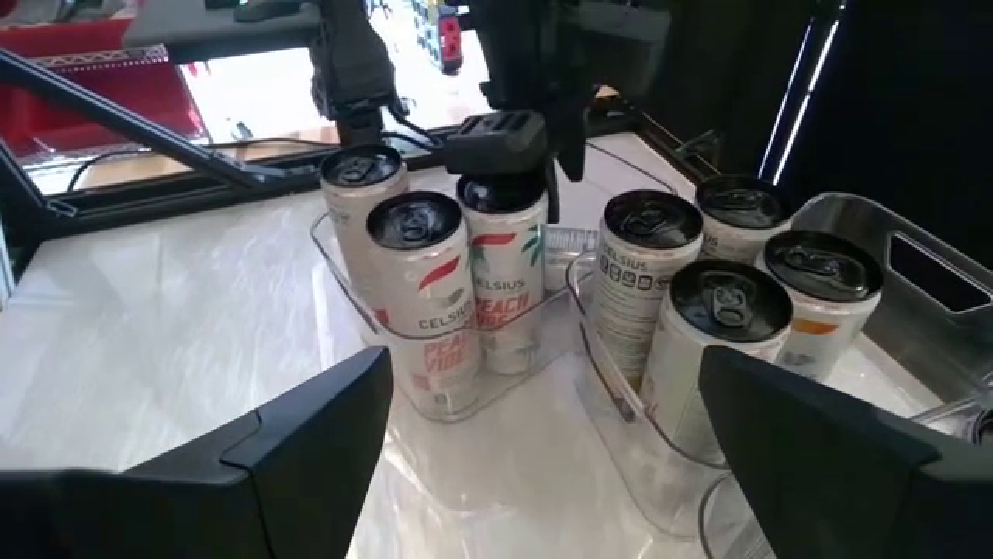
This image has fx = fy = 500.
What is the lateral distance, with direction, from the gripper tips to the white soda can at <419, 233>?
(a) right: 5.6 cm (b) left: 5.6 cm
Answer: b
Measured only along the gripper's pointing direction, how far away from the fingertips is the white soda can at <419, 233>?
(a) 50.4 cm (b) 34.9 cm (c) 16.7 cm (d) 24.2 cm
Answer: c
